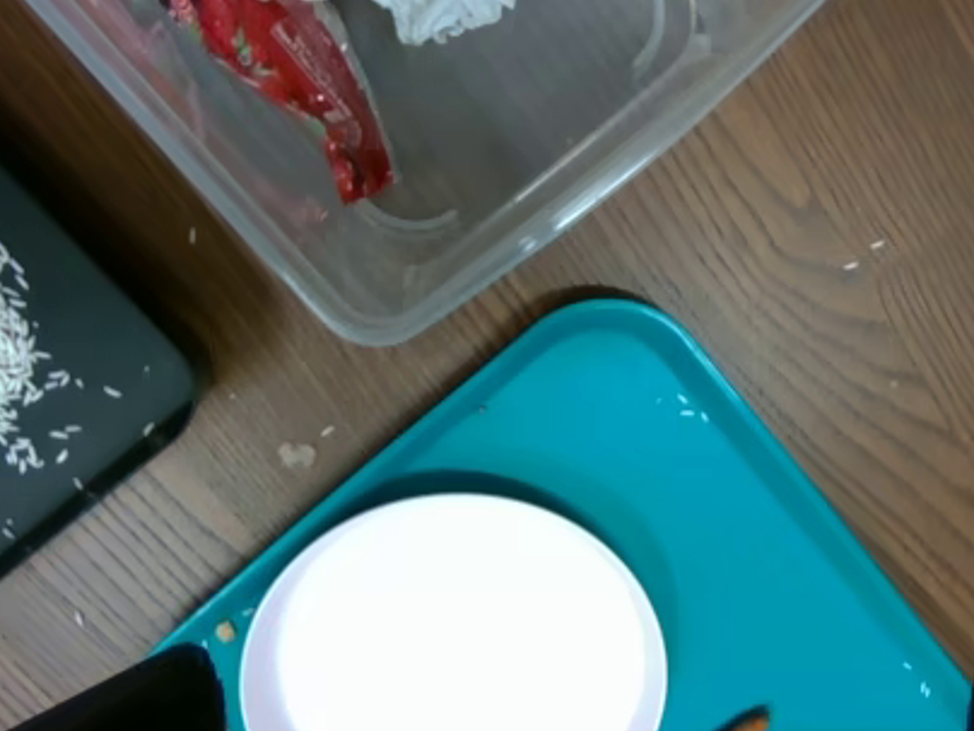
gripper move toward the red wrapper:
left: 0.109 metres; up: 0.071 metres; forward: 0.221 metres
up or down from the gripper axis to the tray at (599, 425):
down
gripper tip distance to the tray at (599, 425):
0.253 metres
